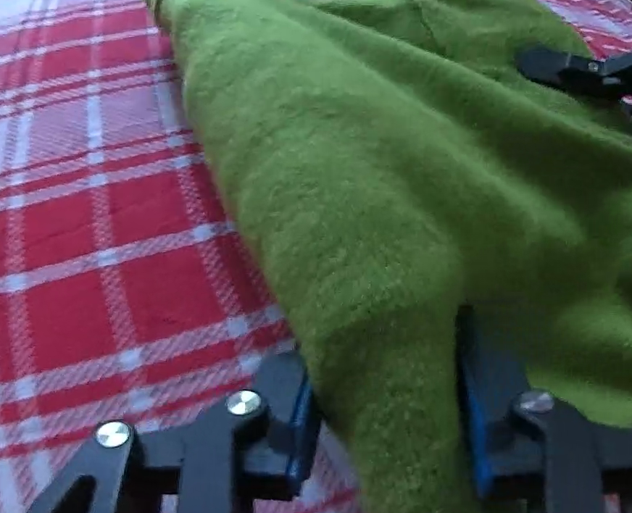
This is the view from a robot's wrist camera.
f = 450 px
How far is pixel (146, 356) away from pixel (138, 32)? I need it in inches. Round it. Roughly 9 inches in a straight line.
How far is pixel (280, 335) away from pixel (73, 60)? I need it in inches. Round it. Roughly 9 inches in a straight line.
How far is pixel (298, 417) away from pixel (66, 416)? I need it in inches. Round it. Roughly 4 inches in a straight line.
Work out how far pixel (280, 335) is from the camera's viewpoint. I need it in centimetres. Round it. Close to 16 centimetres.
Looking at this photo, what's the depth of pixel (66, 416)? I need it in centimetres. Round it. Maybe 13 centimetres.
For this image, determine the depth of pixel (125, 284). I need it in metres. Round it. Looks like 0.16 metres.
